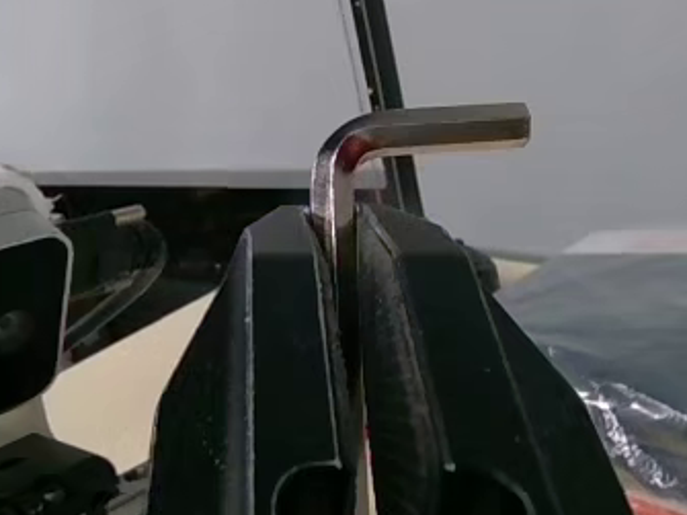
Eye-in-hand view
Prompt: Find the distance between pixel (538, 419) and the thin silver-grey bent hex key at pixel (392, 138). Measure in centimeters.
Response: They're about 4.3 cm apart.

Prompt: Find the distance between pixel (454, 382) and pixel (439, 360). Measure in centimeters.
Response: They're about 0.2 cm apart.

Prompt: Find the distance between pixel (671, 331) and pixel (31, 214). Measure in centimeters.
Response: They're about 38.5 cm apart.

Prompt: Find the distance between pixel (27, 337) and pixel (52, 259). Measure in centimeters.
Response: They're about 1.7 cm apart.

